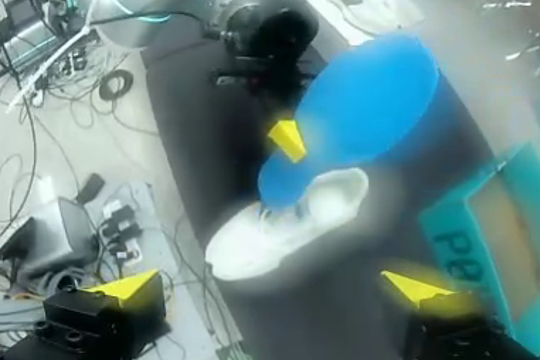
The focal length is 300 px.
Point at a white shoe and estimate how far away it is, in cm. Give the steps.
Location: (250, 245)
Opposite edges: (212, 268), (363, 172)
Size in the image = sqrt((363 - 212)^2 + (268 - 172)^2) = 179 px
Real size ≈ 28.0 cm
Distance from the camera = focal length * real size / size in the image = 300 * 28.0 / 179 = 46.9 cm
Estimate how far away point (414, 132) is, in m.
0.61
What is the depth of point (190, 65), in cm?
62.2
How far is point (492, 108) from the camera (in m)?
1.65
